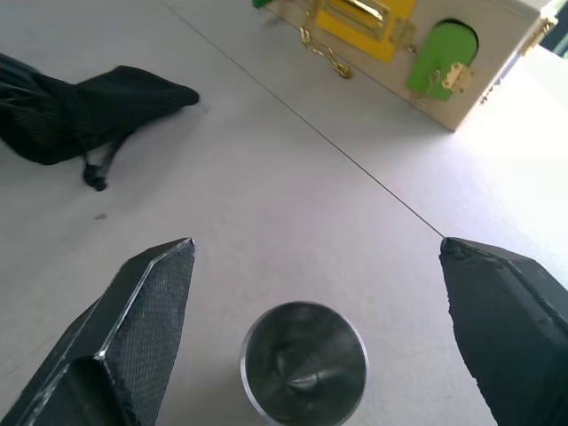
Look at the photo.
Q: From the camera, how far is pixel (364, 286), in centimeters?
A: 27.8cm
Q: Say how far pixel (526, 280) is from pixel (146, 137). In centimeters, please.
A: 32.2cm
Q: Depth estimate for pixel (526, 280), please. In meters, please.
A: 0.068m
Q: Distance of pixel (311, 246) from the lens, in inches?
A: 11.4in
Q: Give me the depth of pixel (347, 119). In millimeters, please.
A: 370mm
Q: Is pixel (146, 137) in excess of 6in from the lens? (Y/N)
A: Y
